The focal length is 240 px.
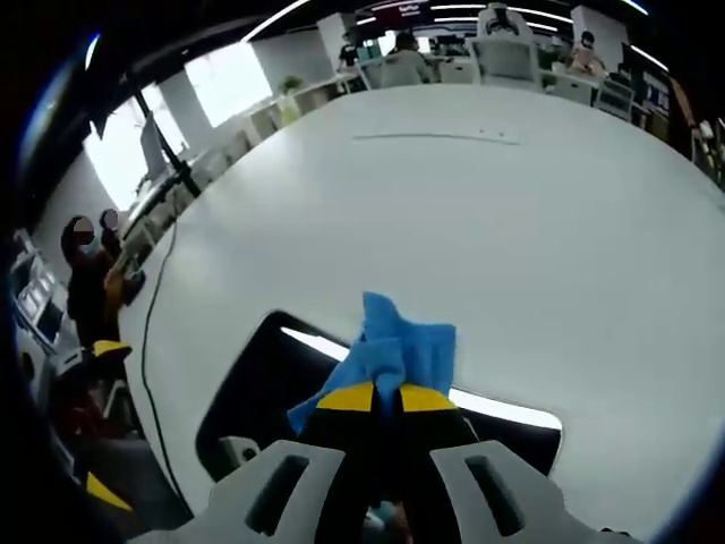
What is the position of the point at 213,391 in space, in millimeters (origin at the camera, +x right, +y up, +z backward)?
(-142, -100, -158)

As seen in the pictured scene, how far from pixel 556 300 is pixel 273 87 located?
18.612 feet

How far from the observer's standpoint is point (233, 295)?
0.221 metres

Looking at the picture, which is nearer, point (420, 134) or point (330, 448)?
point (330, 448)

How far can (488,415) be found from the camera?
4.12 inches

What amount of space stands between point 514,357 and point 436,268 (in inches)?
3.47

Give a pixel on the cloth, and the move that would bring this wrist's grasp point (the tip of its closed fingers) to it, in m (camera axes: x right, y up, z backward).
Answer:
(398,351), offset (0.000, 0.020, 0.018)

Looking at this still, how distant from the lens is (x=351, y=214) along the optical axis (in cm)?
24.4

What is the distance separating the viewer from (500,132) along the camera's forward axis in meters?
0.303

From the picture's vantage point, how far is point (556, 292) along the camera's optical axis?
13.8cm

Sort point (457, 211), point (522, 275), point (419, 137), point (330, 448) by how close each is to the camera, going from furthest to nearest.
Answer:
point (419, 137) → point (457, 211) → point (522, 275) → point (330, 448)

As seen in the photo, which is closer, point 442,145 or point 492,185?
point 492,185

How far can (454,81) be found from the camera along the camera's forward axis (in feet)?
5.476

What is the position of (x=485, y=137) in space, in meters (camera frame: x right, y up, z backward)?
(0.173, 0.218, -0.295)

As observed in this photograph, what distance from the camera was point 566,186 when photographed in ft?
0.644

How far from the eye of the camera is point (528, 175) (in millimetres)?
220

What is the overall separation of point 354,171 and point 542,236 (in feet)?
0.811

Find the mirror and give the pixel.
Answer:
(255,398)

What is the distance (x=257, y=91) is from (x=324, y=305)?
17.900ft
